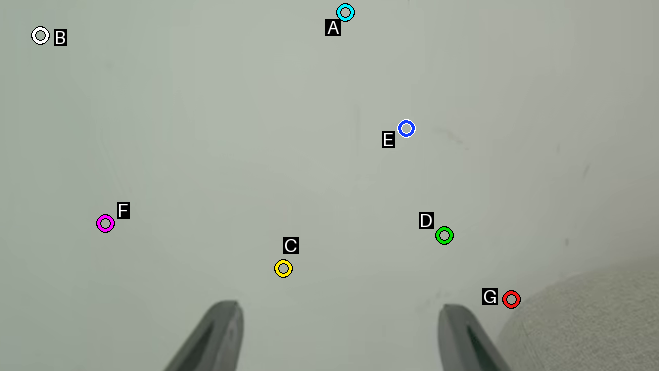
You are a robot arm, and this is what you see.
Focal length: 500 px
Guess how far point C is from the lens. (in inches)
27.2 inches
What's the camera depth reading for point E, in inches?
24.8 inches
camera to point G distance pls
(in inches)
26.7 inches
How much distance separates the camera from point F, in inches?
27.2 inches
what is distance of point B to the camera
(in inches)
25.0 inches
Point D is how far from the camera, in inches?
26.1 inches
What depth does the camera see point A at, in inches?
23.7 inches
